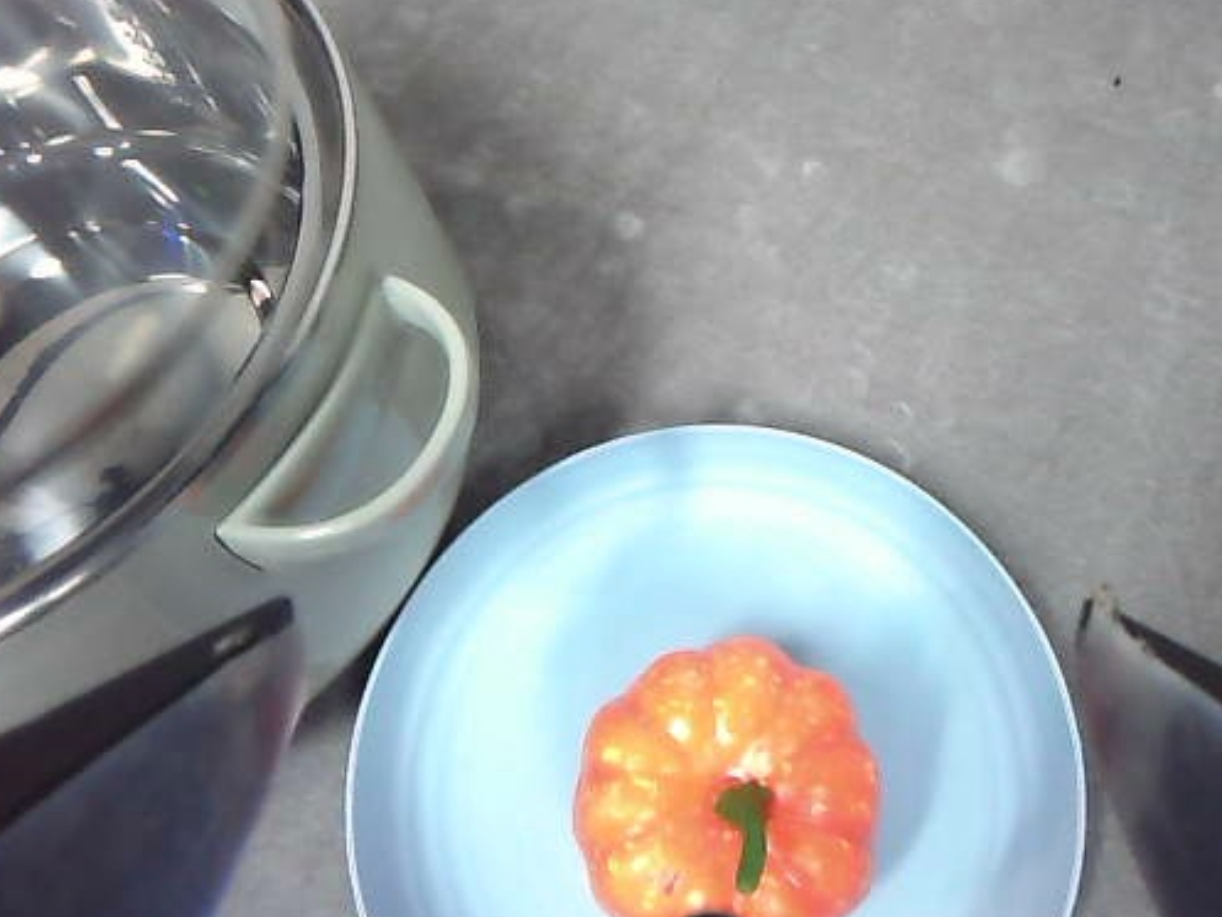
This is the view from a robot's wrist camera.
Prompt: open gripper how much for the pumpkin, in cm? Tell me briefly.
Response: Close to 7.4 cm.

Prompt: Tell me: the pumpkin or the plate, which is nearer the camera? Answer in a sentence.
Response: The pumpkin is nearer.

